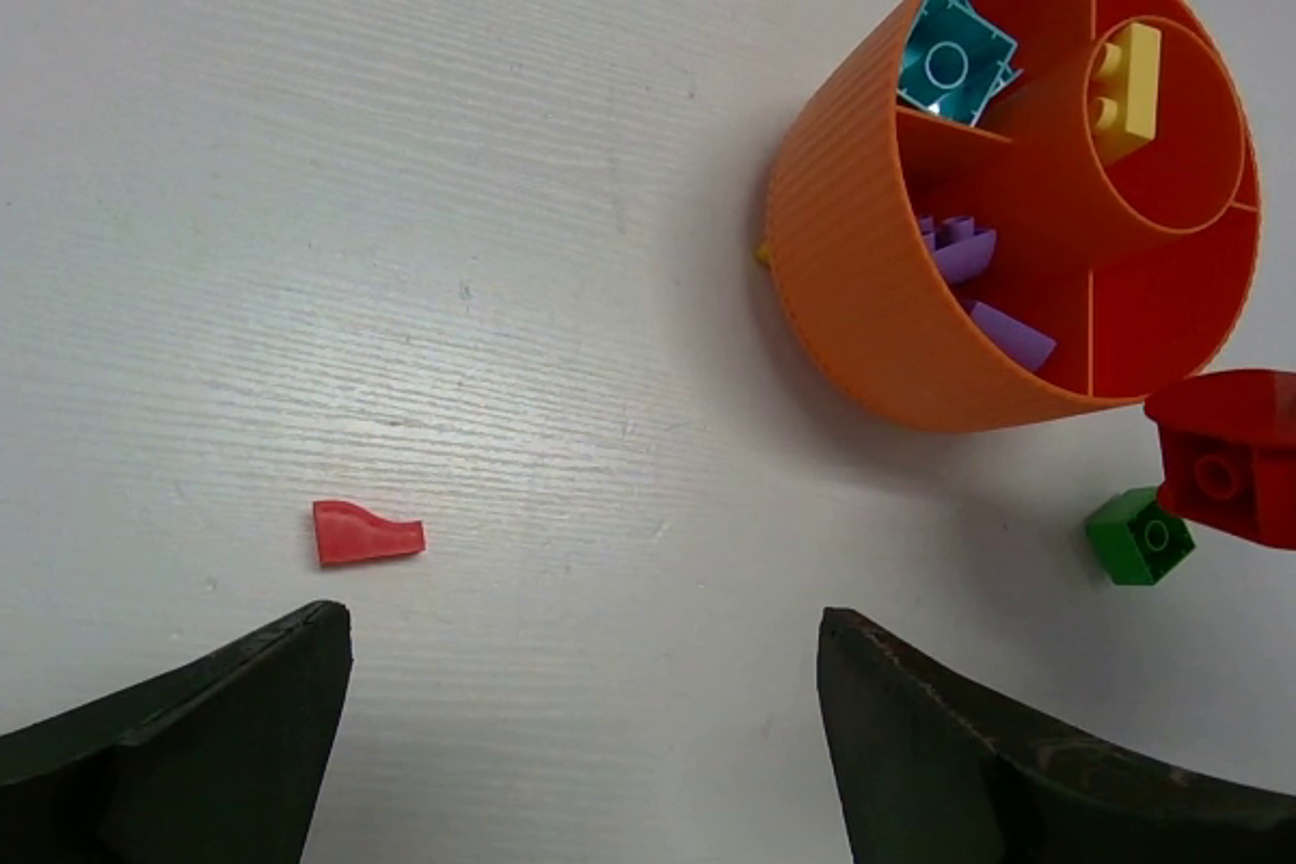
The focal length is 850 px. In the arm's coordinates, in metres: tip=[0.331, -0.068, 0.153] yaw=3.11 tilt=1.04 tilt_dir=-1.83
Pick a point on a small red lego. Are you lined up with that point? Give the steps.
Small red lego: pixel (1238, 430)
Going straight down, the gripper lands at: (444, 620)
Error right in the picture ≈ 0.186 m
Error up in the picture ≈ 0.051 m
Picture right, in the arm's axes = (cos(yaw), sin(yaw)) = (cos(3.11), sin(3.11)) = (-1.000, 0.032)
Picture up, in the arm's axes = (-sin(yaw), cos(yaw)) = (-0.032, -1.000)
Move = error right × picture right + error up × picture up = 0.186 × (-1.000, 0.032) + 0.051 × (-0.032, -1.000) = (-0.188, -0.045) m
New position = tip + move = (0.331, -0.068) + (-0.188, -0.045) = (0.143, -0.113) m
Length of the move = √((-0.188)² + (-0.045)²) = 0.193 m
Lined up (within 0.02 m)? 0.193 ≥ 0.02, so no
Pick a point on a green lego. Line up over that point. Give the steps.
Green lego: pixel (1137, 538)
Going straight down, the gripper lands at: (444, 620)
Error right in the picture ≈ 0.288 m
Error up in the picture ≈ 0.035 m
Picture right, in the arm's axes = (cos(yaw), sin(yaw)) = (cos(3.11), sin(3.11)) = (-1.000, 0.032)
Picture up, in the arm's axes = (-sin(yaw), cos(yaw)) = (-0.032, -1.000)
Move = error right × picture right + error up × picture up = 0.288 × (-1.000, 0.032) + 0.035 × (-0.032, -1.000) = (-0.289, -0.026) m
New position = tip + move = (0.331, -0.068) + (-0.289, -0.026) = (0.042, -0.094) m
Length of the move = √((-0.289)² + (-0.026)²) = 0.290 m
Lined up before the move (within 0.02 m)? 0.290 ≥ 0.02, so no
